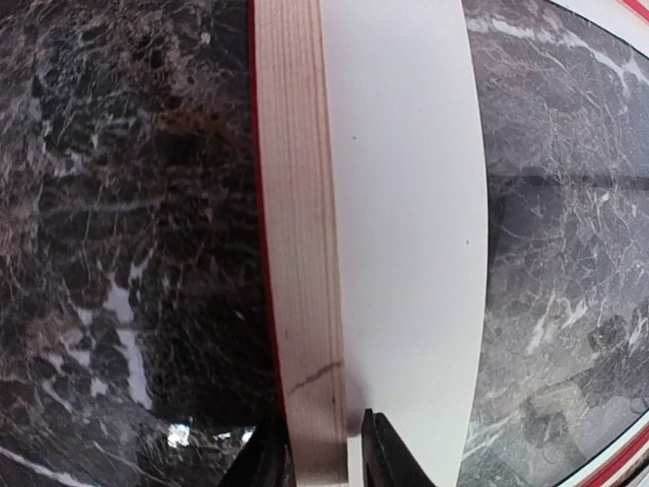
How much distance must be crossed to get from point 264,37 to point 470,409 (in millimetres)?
144

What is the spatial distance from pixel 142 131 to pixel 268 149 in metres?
0.034

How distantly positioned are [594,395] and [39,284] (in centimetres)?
26.3

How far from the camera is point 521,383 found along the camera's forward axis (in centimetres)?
12.3

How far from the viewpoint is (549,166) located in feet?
0.364

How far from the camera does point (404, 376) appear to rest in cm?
10.5

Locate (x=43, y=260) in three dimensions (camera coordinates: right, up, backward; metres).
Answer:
(-0.077, -0.004, -0.077)

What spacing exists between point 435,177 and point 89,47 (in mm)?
108

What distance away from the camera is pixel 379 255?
0.097 metres

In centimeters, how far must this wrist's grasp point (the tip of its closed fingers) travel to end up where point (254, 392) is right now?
2.4

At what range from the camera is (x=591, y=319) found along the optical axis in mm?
131

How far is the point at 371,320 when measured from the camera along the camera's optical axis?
9.9 cm

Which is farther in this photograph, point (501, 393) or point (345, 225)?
point (501, 393)

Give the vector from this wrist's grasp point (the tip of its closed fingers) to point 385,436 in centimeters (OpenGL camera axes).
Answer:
(1.5, 0.6, 1.6)

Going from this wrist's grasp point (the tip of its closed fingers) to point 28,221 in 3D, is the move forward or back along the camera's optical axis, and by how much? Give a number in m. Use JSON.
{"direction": "back", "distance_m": 0.017}

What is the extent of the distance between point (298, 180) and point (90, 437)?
0.350 feet

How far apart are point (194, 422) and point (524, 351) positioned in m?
0.126

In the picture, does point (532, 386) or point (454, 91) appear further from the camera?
point (532, 386)

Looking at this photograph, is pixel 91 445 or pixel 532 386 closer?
pixel 91 445

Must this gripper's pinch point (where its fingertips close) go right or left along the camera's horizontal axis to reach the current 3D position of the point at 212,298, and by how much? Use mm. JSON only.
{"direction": "left", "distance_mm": 30}

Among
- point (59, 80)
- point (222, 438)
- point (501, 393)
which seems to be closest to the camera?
point (59, 80)

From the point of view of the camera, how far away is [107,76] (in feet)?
0.246

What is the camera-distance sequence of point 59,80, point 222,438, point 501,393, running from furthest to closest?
point 501,393 > point 222,438 > point 59,80

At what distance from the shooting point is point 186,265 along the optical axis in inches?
3.44

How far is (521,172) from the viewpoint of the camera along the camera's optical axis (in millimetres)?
108

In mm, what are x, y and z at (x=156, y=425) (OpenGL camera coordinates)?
(-50, -56, -91)

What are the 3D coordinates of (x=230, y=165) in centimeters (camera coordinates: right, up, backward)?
(-2.2, 2.0, -8.7)
